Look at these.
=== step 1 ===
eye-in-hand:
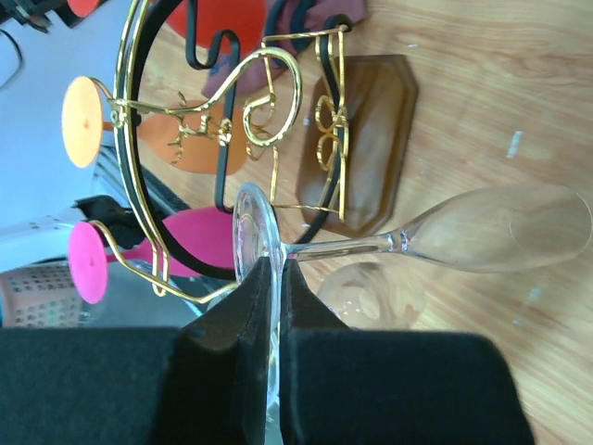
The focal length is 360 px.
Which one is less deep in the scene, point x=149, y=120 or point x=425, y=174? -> point x=149, y=120
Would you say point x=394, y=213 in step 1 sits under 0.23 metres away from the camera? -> no
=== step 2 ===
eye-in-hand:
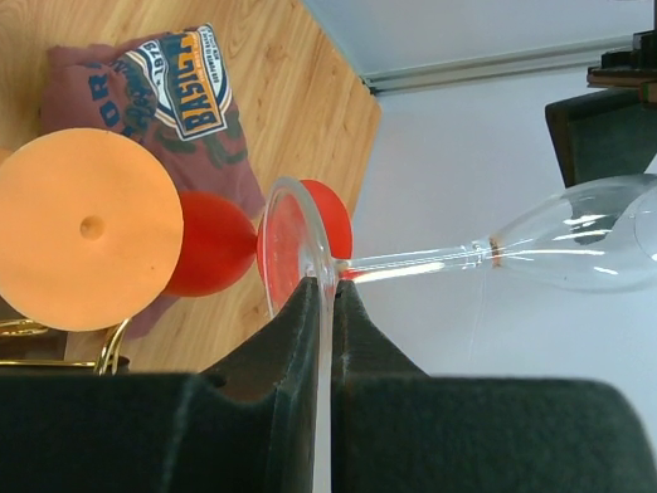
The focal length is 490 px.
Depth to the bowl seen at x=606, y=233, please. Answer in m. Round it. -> 0.19 metres
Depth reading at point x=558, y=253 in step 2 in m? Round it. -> 0.19 metres
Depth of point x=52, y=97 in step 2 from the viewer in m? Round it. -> 0.40 metres
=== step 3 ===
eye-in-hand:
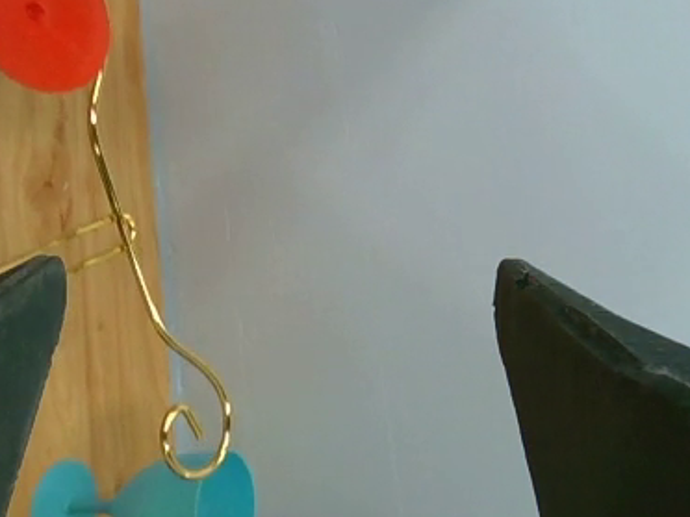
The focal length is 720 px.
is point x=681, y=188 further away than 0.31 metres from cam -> yes
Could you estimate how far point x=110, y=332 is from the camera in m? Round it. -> 0.70 metres
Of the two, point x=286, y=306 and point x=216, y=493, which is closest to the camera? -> point x=216, y=493
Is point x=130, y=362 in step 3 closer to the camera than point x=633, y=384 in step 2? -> no
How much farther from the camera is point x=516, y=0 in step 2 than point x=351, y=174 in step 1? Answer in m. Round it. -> 0.22 metres
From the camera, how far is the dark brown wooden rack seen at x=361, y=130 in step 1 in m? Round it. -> 0.43 metres
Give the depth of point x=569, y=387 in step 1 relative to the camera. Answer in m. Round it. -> 0.32 metres
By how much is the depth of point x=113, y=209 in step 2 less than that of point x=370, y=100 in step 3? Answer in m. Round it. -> 0.50 metres
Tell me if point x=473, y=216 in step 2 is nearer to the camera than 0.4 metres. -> no
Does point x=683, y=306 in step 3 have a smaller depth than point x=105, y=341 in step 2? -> no
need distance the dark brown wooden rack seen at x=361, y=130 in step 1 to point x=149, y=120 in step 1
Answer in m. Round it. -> 0.23 metres
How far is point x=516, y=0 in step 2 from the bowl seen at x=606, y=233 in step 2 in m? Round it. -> 0.58 metres
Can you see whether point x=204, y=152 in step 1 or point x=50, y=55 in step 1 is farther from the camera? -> point x=50, y=55 in step 1
